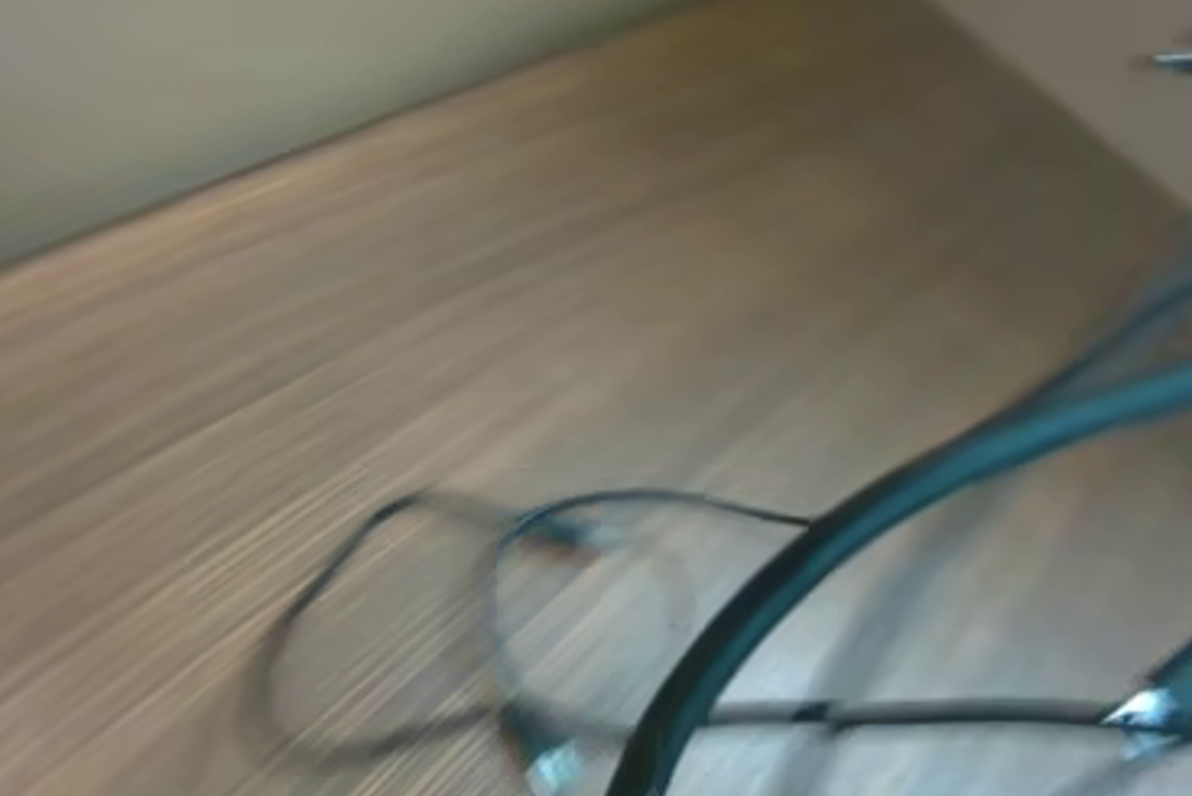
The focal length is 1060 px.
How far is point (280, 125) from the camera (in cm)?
46.7
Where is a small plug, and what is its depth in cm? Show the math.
Location: (531, 735)
Edge pixels: (520, 703), (563, 790)
Apparent size = sqrt((563 - 520)^2 + (790 - 703)^2) = 97 px
Actual size ≈ 3.4 cm
Distance = focal length * actual size / apparent size = 1060 * 3.4 / 97 = 37.2 cm
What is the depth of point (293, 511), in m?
0.380
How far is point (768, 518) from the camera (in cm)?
47.0
